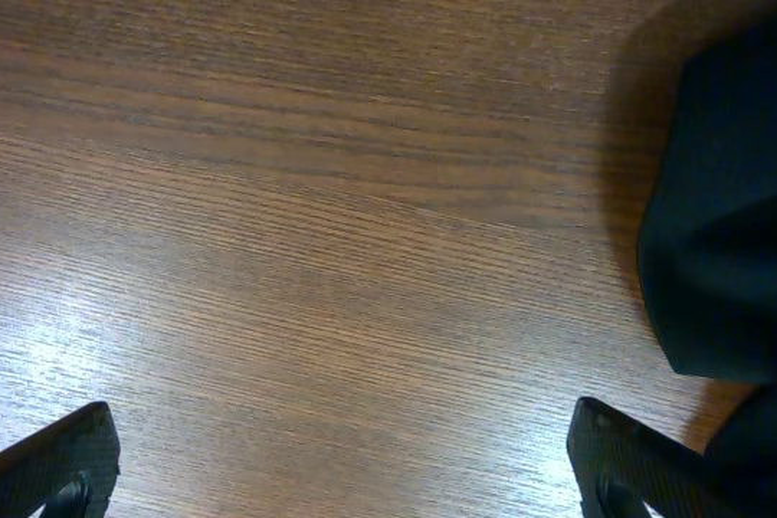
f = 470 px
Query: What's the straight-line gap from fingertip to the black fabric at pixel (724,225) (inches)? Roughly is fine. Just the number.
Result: 6
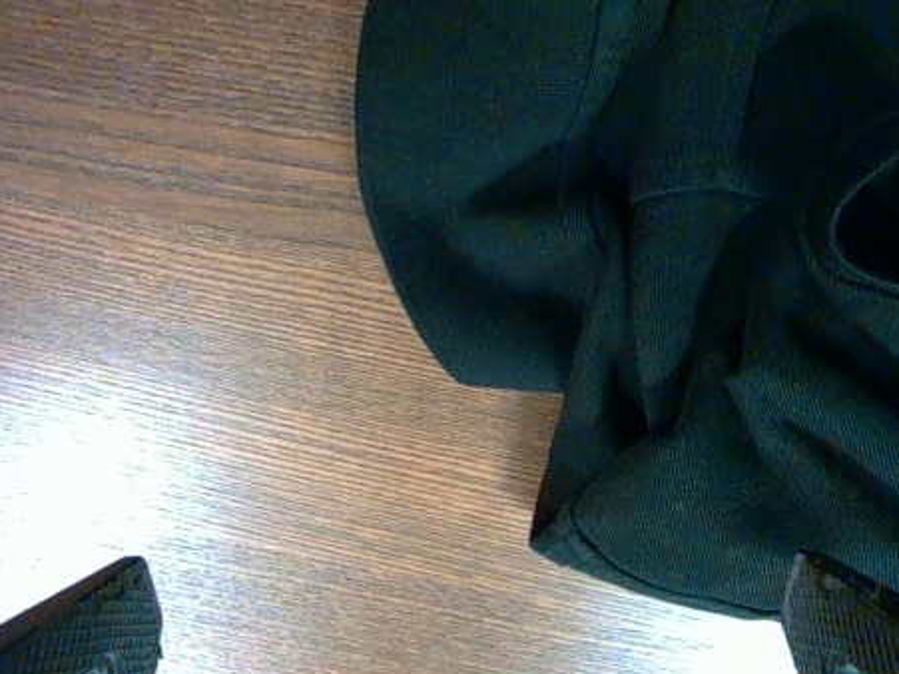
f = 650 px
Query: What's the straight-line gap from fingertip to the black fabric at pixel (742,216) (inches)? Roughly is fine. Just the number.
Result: 4
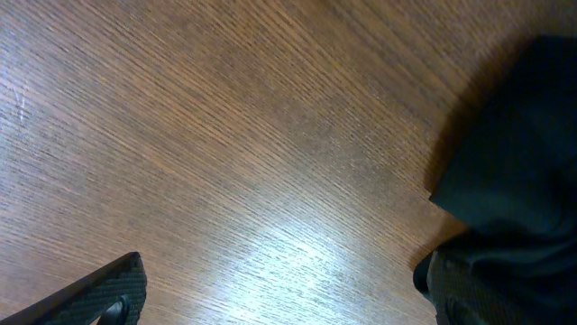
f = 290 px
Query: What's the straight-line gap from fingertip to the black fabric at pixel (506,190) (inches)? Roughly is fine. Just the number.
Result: 6
